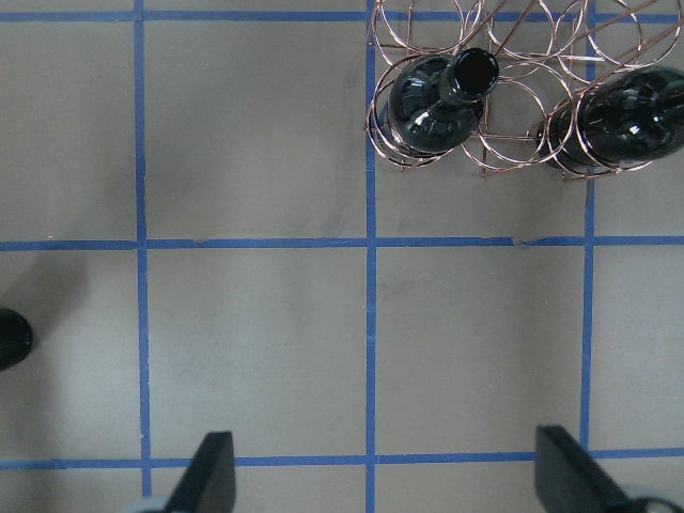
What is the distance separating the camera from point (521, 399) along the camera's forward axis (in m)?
0.544

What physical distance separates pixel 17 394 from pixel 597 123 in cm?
62.8

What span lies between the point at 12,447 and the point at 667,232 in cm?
75.2

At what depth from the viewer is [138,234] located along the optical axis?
524 millimetres

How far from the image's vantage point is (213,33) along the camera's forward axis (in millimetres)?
515

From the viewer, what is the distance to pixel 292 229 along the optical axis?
0.528 metres

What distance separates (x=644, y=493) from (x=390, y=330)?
1.132 ft

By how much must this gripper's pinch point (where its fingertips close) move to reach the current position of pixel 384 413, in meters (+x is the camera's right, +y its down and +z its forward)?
(0.028, 0.115, 0.381)

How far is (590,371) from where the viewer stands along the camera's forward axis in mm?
545

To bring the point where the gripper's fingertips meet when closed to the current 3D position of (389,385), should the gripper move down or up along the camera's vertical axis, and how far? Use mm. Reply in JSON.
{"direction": "down", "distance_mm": 84}

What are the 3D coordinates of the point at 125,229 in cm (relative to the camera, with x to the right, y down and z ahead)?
(-23.6, -2.5, 52.3)

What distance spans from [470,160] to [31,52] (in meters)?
0.475

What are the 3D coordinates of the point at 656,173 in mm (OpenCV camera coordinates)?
(335, -86, 535)

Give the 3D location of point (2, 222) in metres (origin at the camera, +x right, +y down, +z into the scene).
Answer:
(-0.366, -0.032, 0.519)

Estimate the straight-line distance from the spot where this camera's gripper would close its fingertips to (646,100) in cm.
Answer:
33.4

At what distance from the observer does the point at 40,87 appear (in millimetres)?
513

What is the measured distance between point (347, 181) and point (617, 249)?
30.3 centimetres

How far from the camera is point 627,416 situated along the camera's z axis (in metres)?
0.548

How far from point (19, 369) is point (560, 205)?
0.609 metres

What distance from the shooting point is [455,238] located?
1.749 feet

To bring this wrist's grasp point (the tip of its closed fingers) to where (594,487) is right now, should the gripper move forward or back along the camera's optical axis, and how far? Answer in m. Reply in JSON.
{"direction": "back", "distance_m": 0.048}

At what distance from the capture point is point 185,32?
1.688 feet
